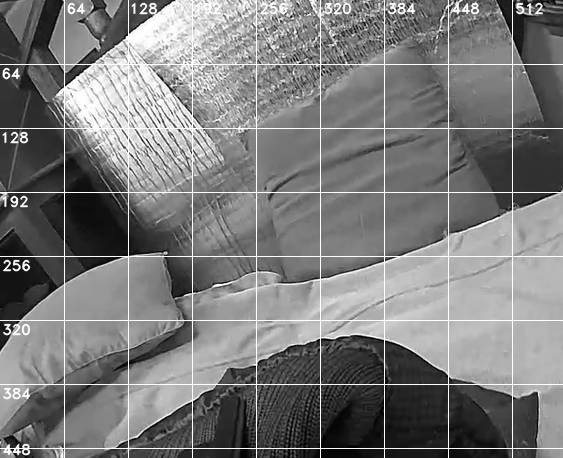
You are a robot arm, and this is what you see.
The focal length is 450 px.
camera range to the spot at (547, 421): 0.303 metres
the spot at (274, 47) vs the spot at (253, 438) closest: the spot at (253, 438)
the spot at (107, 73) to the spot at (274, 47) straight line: 0.381 metres
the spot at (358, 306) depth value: 0.608 metres
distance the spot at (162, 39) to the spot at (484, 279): 0.772 metres
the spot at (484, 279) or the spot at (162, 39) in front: the spot at (484, 279)
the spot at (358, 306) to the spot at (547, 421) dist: 0.331 metres
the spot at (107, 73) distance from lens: 0.925 metres
